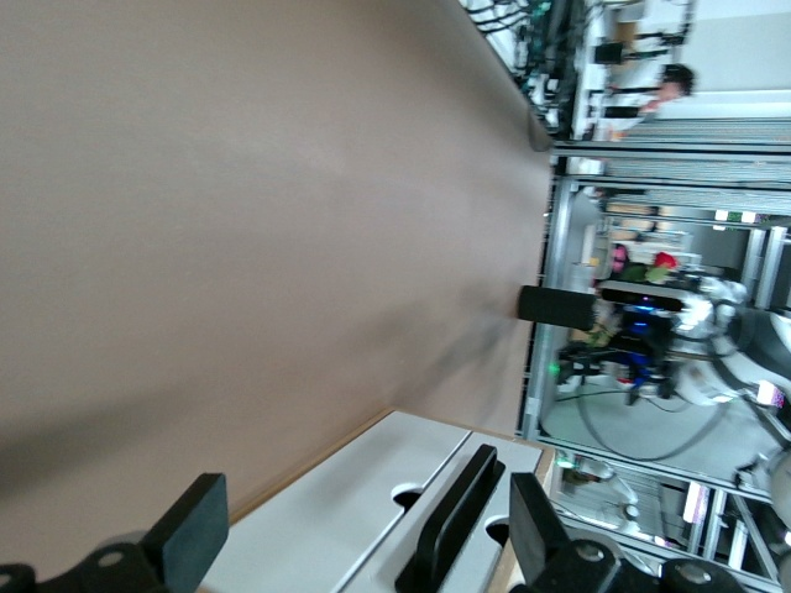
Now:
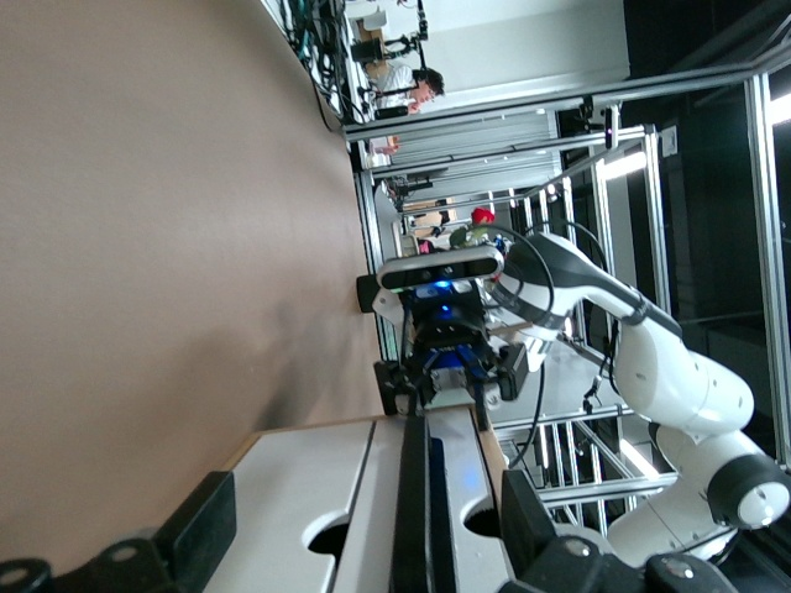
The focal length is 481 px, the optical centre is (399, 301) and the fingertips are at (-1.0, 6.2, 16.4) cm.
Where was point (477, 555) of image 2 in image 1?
[481, 546]
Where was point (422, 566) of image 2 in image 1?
[436, 533]
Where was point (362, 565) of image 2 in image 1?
[415, 523]
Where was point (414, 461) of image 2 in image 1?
[471, 471]
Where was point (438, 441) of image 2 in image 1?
[502, 465]
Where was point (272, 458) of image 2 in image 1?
[395, 431]
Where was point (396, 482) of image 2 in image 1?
[454, 480]
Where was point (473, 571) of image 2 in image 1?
[473, 553]
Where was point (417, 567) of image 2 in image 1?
[434, 532]
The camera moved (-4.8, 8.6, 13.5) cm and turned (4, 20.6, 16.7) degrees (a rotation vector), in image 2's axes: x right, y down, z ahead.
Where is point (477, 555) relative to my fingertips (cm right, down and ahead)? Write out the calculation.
Same point in image 1: (481, 546)
Lens distortion: small
Without the rotation = (481, 546) rotated by (-4, -20.6, -16.7) degrees = (382, 574)
Parallax in x = 382 - 477 = -95 px
Pixels from centre = 382 - 399 = -17 px
Depth = (focal length × move right - pixels from centre × move ahead) / parallax = (481 × (-4.8) - (-17) × 13.5) / (-95) = (-2308.8 - (-229.5)) / (-95) = -2079.3 / (-95) = 21.9 cm
Right of the camera = (x - centre x) × depth / focal length = (477 - 399) × 21.9 / 481 = 3.6 cm
Down from the camera = (y - centre y) × depth / focal length = (555 - 301) × 21.9 / 481 = 11.6 cm
From the fingertips = (right, down, depth) - fingertips = (3.6, 11.6, 21.9) - (-1.0, 6.2, 16.4) = (4.6, 5.4, 5.5) cm
Between the fingers? no
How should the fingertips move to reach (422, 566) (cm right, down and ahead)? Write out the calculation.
Same point in image 1: (436, 533)
Lens distortion: small
Without the rotation = (436, 533) rotated by (-4, -20.6, -16.7) degrees = (335, 583)
Parallax in x = 335 - 422 = -87 px
Pixels from centre = 335 - 399 = -64 px
Depth = (focal length × move right - pixels from centre × move ahead) / parallax = (481 × (-4.8) - (-64) × 13.5) / (-87) = (-2308.8 - (-864)) / (-87) = -1444.8 / (-87) = 16.6 cm
Right of the camera = (x - centre x) × depth / focal length = (422 - 399) × 16.6 / 481 = 0.8 cm
Down from the camera = (y - centre y) × depth / focal length = (566 - 301) × 16.6 / 481 = 9.1 cm
From the fingertips = (right, down, depth) - fingertips = (0.8, 9.1, 16.6) - (-1.0, 6.2, 16.4) = (1.8, 2.9, 0.2) cm
Between the fingers? no
